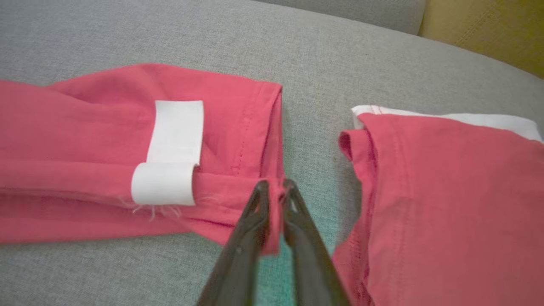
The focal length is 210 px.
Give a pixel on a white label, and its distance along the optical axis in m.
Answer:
(174, 153), 0.108 m

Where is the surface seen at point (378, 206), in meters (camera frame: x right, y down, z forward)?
(0.050, 0.017, 0.098)

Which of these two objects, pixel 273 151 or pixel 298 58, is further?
pixel 298 58

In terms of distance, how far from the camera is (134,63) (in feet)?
0.528

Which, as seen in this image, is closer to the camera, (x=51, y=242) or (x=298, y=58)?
(x=51, y=242)

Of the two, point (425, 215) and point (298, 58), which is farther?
point (298, 58)

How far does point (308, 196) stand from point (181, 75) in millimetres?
112

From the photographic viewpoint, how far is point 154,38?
17.5cm

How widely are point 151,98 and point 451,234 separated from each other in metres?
0.176

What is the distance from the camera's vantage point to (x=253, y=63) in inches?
6.74

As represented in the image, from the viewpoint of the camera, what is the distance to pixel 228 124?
120 millimetres

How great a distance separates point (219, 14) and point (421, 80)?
0.200 metres

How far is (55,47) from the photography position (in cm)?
16.5

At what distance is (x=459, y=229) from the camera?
0.334ft

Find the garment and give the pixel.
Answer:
(85, 127)

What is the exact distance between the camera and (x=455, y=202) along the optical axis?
105 millimetres

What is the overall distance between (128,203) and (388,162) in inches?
5.06

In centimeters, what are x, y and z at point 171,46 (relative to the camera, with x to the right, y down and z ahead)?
(-8.5, -10.3, 17.2)

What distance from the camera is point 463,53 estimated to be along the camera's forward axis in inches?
8.69
